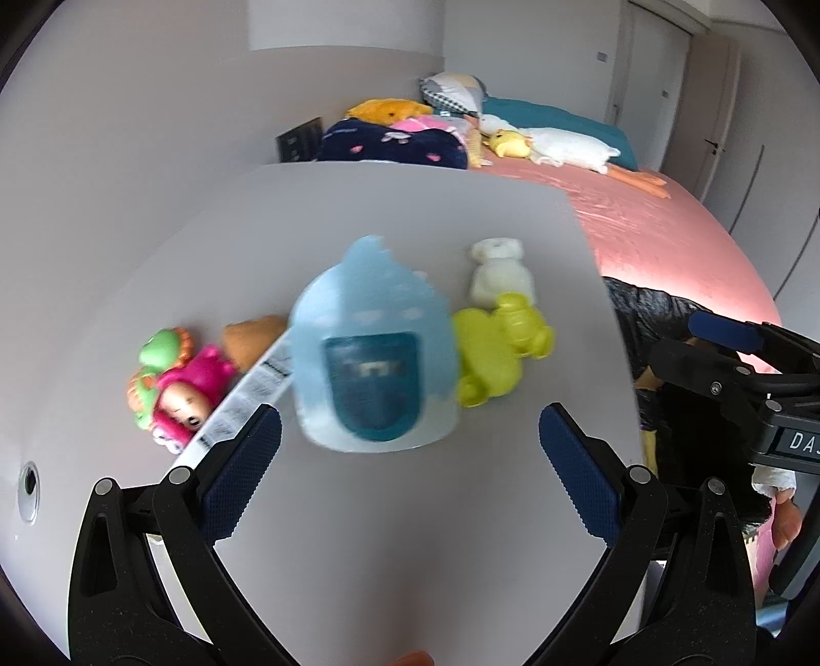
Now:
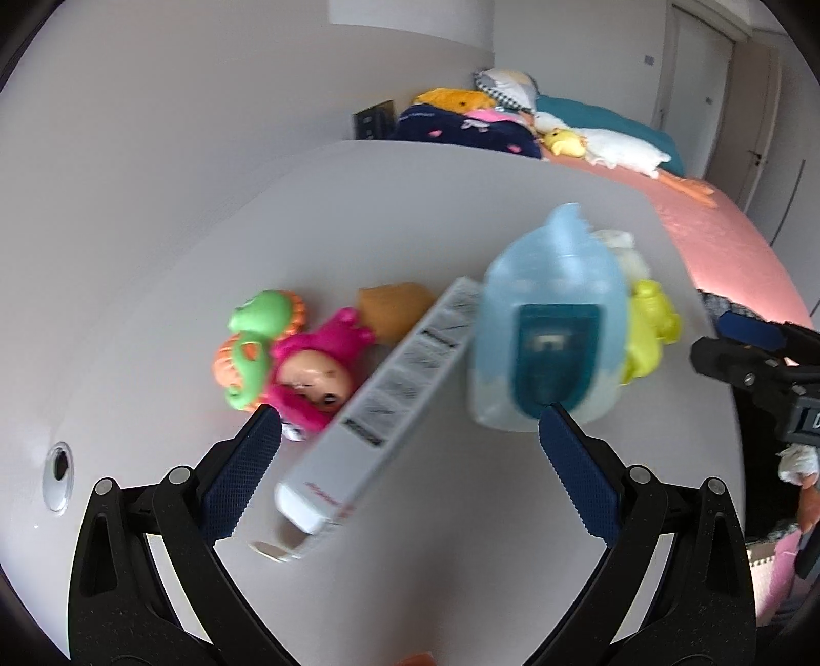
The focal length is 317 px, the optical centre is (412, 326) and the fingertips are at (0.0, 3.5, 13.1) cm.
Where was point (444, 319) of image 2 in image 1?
[284, 351]
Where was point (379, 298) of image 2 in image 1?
[238, 333]
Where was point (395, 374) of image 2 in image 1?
[238, 401]
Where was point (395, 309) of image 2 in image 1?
[251, 343]
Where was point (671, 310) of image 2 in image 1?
[542, 323]
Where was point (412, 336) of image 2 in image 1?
[255, 367]
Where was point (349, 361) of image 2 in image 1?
[210, 389]
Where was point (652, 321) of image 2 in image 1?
[517, 336]
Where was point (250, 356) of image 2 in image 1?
[147, 386]
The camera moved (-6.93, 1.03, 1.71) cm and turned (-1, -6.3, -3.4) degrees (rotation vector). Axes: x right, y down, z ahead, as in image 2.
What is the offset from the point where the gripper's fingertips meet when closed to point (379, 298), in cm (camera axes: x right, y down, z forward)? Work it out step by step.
In image 1: (238, 333)
Lens distortion: too large to triangulate
Depth ~ 16.3 cm
Right of the camera = (x - centre x) * depth / focal length = (379 - 412) * 16.3 / 317 = -1.7 cm
Down from the camera = (y - centre y) * depth / focal length = (298 - 326) * 16.3 / 317 = -1.4 cm
From the fingertips = (right, down, depth) - fingertips = (-1.7, -1.4, 16.3) - (0.0, 3.5, 13.1) = (-1.7, -4.9, 3.2) cm
Is that point where the fingertips would close? no
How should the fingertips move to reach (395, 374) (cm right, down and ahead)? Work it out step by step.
In image 1: (238, 401)
Lens distortion: too large to triangulate
Depth ~ 13.2 cm
Right of the camera = (x - centre x) * depth / focal length = (395 - 412) * 13.2 / 317 = -0.7 cm
Down from the camera = (y - centre y) * depth / focal length = (374 - 326) * 13.2 / 317 = 2.0 cm
From the fingertips = (right, down, depth) - fingertips = (-0.7, 2.0, 13.2) - (0.0, 3.5, 13.1) = (-0.7, -1.5, 0.1) cm
Is that point where the fingertips would close? maybe
